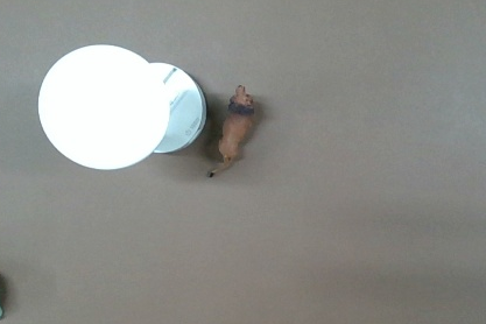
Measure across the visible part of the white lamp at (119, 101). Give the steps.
Real size ≈ 11.3 cm
Endpoints: (100, 44), (139, 160)
Apparent size = √((139 − 100)² + (160 − 44)²) = 122 px
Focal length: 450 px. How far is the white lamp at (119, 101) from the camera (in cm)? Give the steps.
Depth = focal length × real size / apparent size = 450 × 11.3 / 122 = 41.7 cm
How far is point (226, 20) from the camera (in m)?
0.612
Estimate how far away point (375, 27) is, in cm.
61.1
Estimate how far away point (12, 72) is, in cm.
62.5
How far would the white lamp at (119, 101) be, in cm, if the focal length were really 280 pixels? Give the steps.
Depth = focal length × real size / apparent size = 280 × 11.3 / 122 = 25.9 cm
